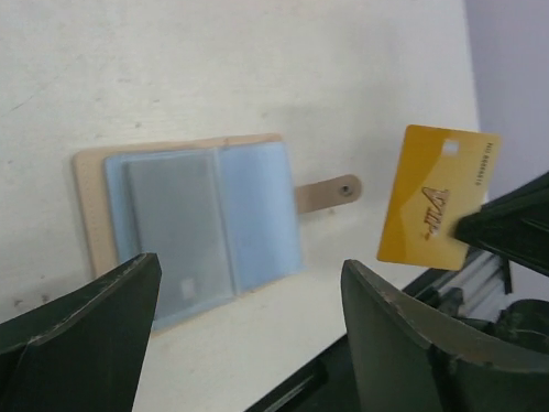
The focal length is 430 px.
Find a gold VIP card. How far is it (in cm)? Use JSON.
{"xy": [445, 169], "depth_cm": 24.4}
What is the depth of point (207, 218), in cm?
26.5
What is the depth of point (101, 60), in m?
0.226
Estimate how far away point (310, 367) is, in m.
0.346
